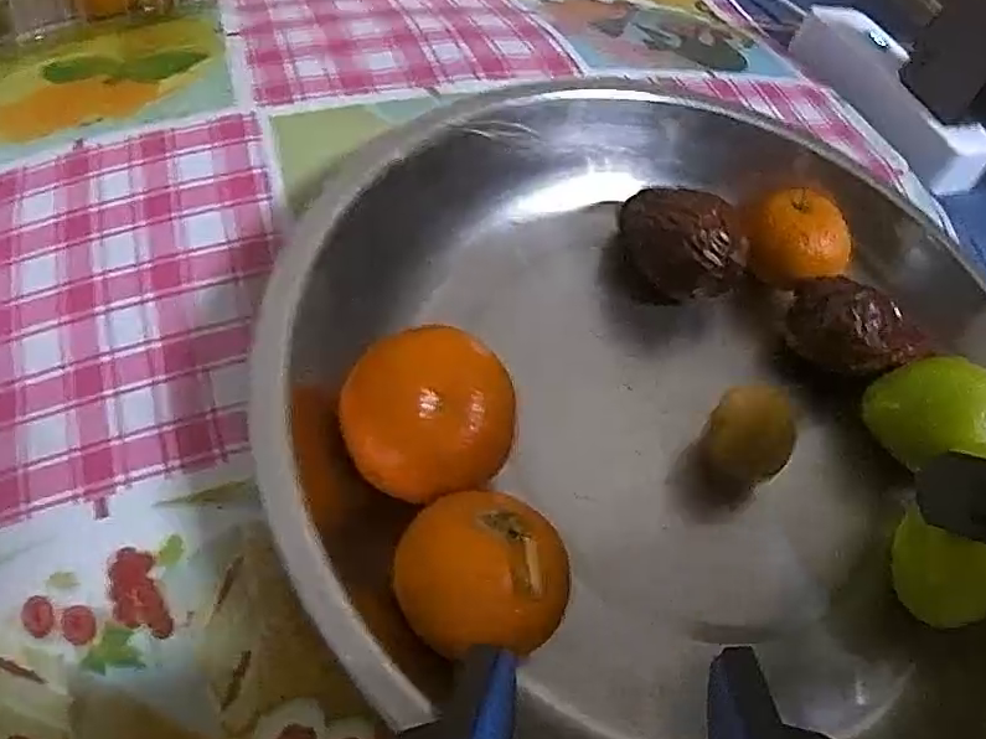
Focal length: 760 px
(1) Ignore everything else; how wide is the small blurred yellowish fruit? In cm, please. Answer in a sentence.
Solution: The breadth of the small blurred yellowish fruit is about 2.4 centimeters.
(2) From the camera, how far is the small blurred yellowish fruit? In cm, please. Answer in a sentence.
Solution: From the lens, the small blurred yellowish fruit is about 19.6 centimeters away.
